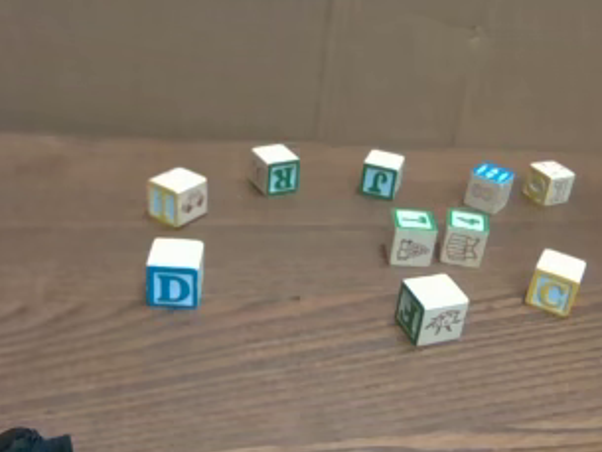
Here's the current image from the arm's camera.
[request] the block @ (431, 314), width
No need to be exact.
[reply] around 5 cm
